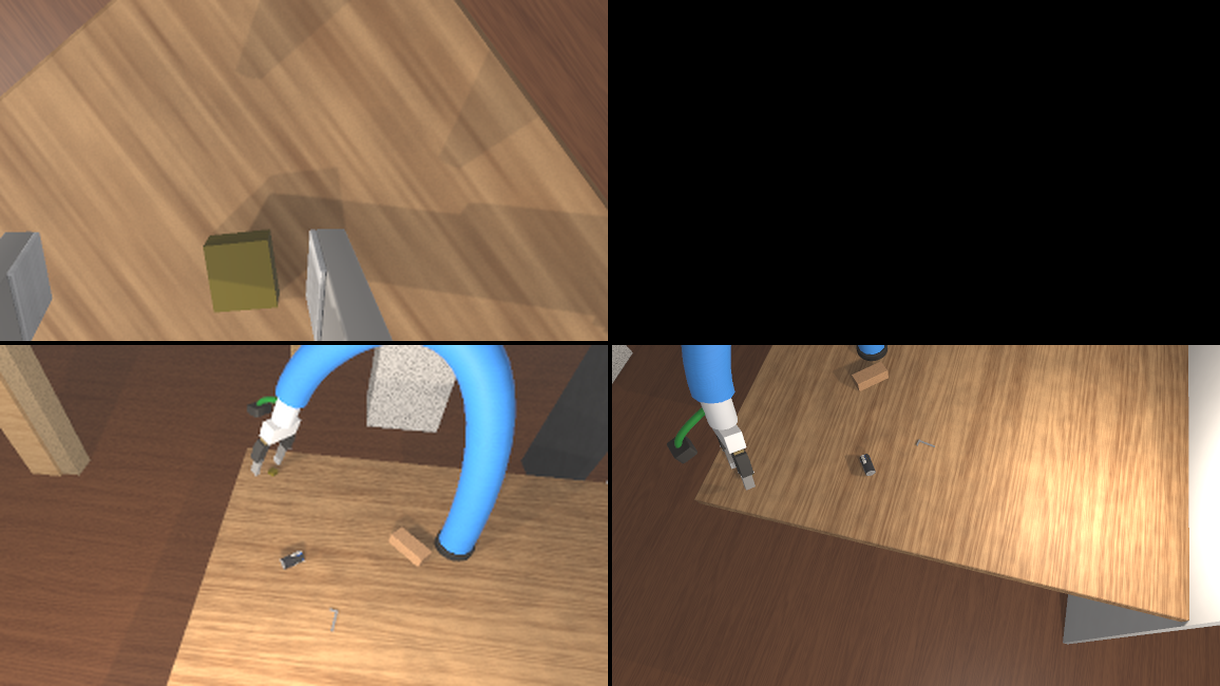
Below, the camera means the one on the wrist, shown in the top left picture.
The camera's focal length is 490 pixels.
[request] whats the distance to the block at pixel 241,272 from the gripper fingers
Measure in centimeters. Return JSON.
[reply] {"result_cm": 2.4}
